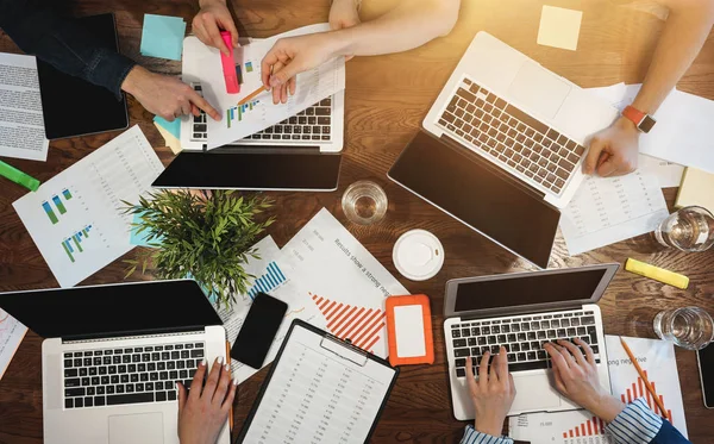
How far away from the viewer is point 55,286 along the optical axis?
137 centimetres

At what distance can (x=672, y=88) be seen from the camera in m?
1.34

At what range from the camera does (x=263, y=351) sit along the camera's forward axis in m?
1.33

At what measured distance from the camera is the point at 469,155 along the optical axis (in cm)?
133

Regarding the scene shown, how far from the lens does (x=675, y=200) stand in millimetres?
1352

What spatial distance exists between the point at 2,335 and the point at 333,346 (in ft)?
2.71

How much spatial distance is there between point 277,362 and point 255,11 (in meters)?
0.88

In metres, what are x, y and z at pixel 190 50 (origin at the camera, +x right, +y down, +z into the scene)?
(-0.40, -0.42, 1.34)

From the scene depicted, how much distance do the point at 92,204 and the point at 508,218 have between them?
3.36 ft

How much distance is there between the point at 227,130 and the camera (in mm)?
1303

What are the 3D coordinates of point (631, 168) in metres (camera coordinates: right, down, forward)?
(0.66, -0.13, 1.32)

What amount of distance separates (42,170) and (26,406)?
1.92 feet

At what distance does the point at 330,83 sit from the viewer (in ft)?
4.28

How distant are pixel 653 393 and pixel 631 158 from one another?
0.56 meters

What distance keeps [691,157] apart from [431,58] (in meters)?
0.68

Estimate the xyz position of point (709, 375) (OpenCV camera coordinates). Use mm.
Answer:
(843, 367, 1315)

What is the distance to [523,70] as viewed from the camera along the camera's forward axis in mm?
1338

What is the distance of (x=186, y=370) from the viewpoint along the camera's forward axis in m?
1.33
